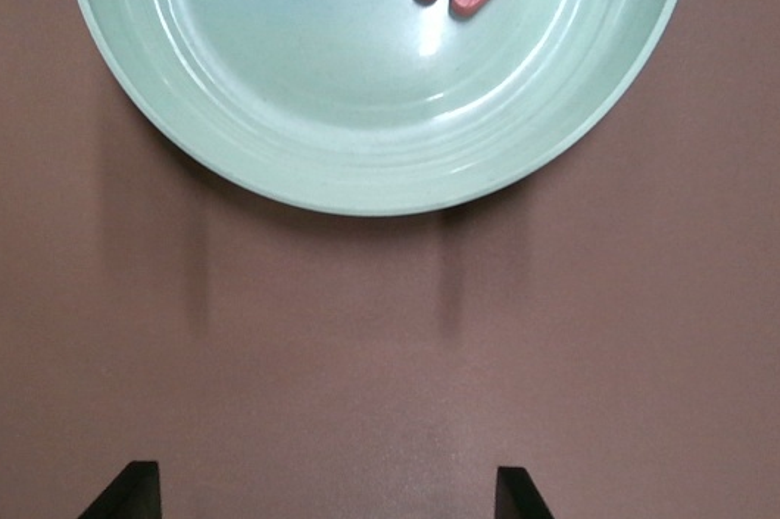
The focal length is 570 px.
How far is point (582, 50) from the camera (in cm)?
19.4
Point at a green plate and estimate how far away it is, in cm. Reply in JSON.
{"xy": [376, 94], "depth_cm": 20.3}
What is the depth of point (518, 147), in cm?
18.9
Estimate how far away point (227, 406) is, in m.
0.224
